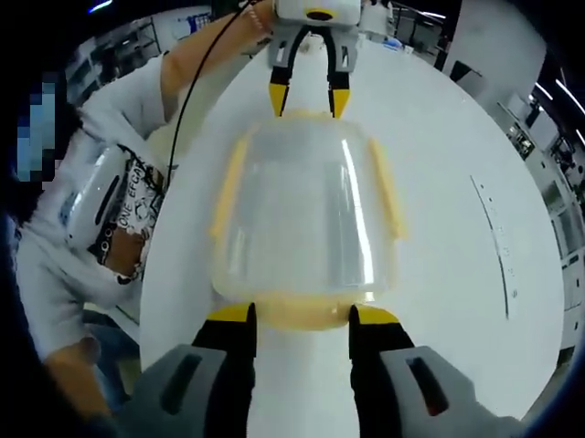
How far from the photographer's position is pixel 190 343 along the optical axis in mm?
163

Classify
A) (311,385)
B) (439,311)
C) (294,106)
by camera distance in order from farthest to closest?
(294,106) > (439,311) > (311,385)

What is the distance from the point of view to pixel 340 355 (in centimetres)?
16.5

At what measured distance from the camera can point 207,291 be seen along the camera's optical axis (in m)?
0.194

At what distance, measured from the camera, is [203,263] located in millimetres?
210

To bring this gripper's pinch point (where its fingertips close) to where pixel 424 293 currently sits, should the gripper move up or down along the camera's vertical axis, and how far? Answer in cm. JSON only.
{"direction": "down", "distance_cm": 3.2}

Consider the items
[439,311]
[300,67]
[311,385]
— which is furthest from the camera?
[300,67]

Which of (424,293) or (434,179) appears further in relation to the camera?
(434,179)

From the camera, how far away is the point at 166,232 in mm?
227

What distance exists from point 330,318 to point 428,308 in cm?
15.6

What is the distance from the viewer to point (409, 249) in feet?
0.718

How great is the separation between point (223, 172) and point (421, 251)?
0.305 m

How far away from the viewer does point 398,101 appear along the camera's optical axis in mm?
403

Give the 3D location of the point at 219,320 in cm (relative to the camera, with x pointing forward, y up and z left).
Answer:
(8.1, -4.9, 4.1)

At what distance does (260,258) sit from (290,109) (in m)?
0.314

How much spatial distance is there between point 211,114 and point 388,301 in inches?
19.23

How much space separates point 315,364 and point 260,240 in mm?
150

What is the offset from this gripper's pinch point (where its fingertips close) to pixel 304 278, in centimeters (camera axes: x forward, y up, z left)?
(6.7, -0.3, 0.9)

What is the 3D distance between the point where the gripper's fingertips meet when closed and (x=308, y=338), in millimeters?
80

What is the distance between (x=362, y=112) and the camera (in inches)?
14.00

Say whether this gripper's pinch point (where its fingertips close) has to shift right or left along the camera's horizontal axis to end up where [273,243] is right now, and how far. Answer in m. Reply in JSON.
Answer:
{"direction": "left", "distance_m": 0.043}

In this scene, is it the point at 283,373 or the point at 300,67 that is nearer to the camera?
the point at 283,373

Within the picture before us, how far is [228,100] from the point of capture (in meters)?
0.388

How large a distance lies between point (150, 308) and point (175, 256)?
8.4cm

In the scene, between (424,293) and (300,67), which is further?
(300,67)

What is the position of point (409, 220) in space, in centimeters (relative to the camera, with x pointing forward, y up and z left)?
(23.8, 0.3, -14.6)

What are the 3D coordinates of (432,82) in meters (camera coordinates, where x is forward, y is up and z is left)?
(0.577, 0.670, -0.622)
